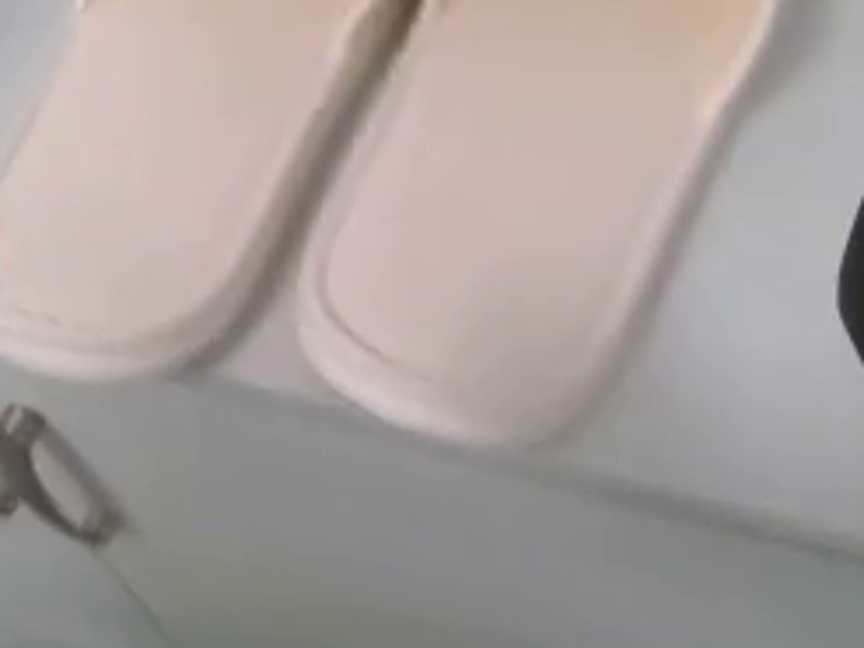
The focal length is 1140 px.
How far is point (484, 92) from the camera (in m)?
0.343
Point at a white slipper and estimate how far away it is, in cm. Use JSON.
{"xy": [529, 78], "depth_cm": 34.4}
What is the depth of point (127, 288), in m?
0.316
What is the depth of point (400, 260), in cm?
31.9
